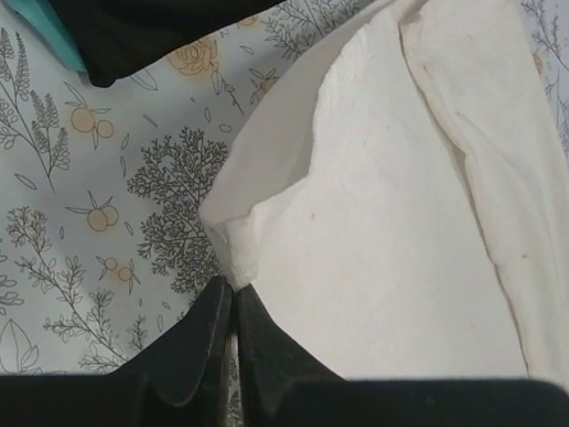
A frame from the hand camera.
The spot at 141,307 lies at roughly 24.8cm from the camera.
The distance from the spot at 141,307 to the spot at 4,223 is 7.7cm.
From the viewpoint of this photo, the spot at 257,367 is 8.1cm away.
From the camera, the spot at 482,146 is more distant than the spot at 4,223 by 15.7cm.
